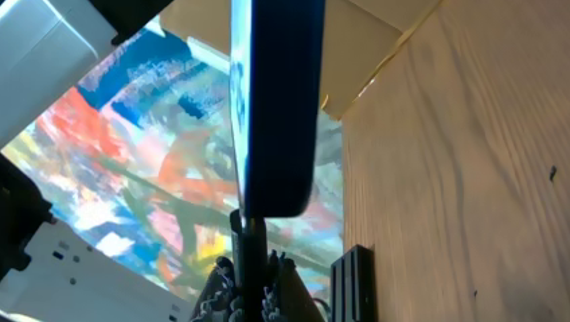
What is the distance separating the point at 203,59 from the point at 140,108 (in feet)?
0.686

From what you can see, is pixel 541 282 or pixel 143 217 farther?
pixel 143 217

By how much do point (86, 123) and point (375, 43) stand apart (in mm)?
671

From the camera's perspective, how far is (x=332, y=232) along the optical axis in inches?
44.98

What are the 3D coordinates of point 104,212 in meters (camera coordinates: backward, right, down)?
(-1.203, -0.515, 0.145)

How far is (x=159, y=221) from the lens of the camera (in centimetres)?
120.5

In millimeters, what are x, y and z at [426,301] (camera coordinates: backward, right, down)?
(-451, 138, 137)

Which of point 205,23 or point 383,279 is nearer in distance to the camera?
point 383,279

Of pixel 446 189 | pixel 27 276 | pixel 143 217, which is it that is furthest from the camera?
pixel 143 217

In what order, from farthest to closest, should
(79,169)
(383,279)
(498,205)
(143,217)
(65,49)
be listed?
(143,217)
(79,169)
(383,279)
(498,205)
(65,49)

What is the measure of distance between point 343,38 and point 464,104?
0.301 m

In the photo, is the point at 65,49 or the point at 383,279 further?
the point at 383,279

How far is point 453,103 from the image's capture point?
55.4 centimetres

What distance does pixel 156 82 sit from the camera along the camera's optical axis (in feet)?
2.924

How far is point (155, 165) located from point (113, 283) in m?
0.742

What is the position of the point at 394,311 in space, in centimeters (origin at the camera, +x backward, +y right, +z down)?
(-48.4, 11.4, 15.9)

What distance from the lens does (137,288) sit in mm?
354

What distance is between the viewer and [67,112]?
96.9cm

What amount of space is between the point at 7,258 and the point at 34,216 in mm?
39

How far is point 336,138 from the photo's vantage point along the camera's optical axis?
946 mm

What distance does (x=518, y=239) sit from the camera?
385 mm

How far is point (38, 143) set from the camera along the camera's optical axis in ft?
3.434

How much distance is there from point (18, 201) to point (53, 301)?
0.260 feet
